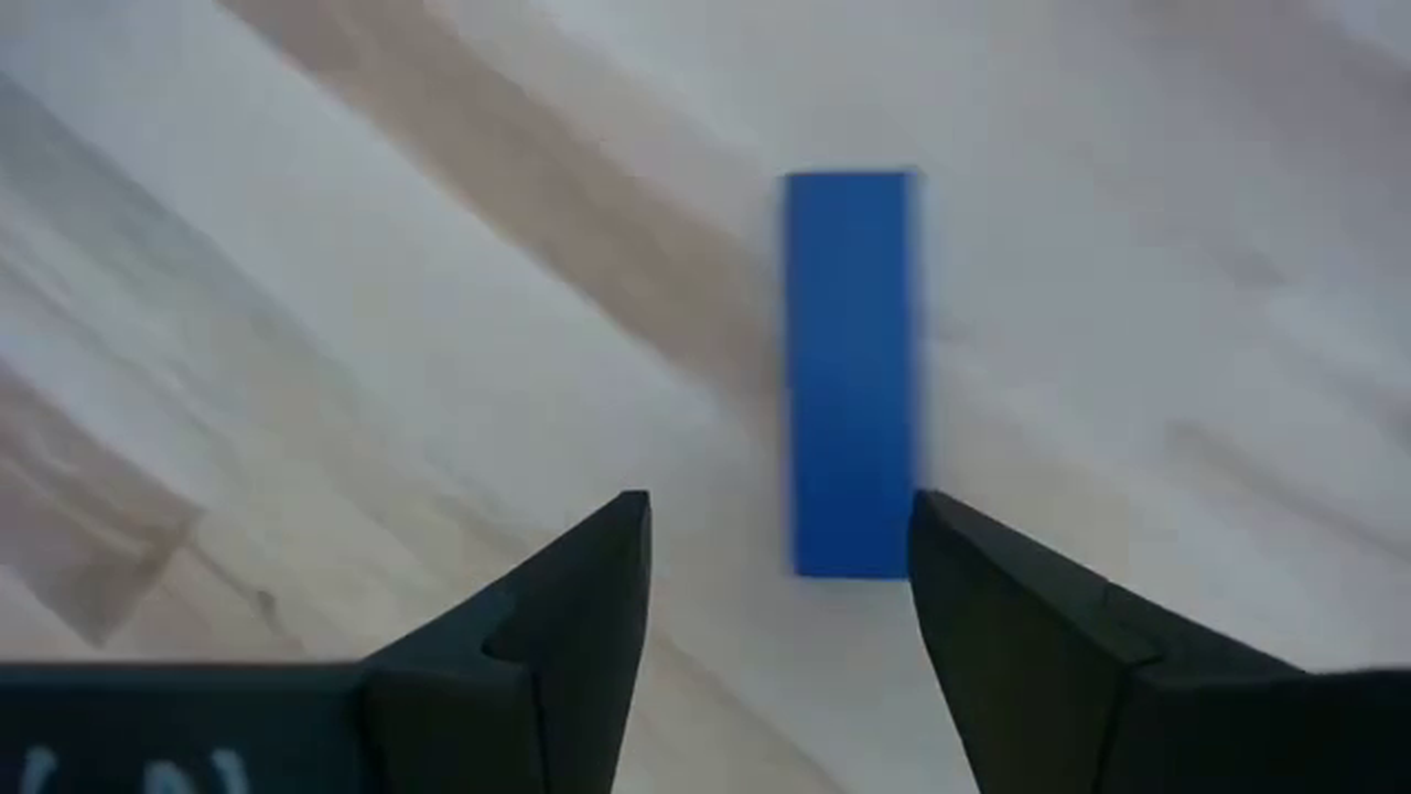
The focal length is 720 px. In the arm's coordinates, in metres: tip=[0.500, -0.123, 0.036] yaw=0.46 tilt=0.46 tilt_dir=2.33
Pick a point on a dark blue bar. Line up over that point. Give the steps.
Dark blue bar: pixel (852, 371)
Where the gripper would land: (788, 513)
Error right in the image: about 0.011 m
Error up in the image: about 0.025 m
Image right, in the arm's axes = (cos(yaw), sin(yaw)) = (cos(0.46), sin(0.46)) = (0.896, 0.444)
Image up, in the arm's axes = (-sin(yaw), cos(yaw)) = (-0.444, 0.896)
Move = error right * image right + error up * image up = 0.011 * (0.896, 0.444) + 0.025 * (-0.444, 0.896) = (-0.001, 0.027) m
Goal = tip + move = (0.500, -0.123) + (-0.001, 0.027) = (0.499, -0.096) m
Length of the move = sqrt((-0.001)^2 + 0.027^2) = 0.027 m
Lined up to begin with (within 0.02 m)? 0.027 >= 0.02, so no
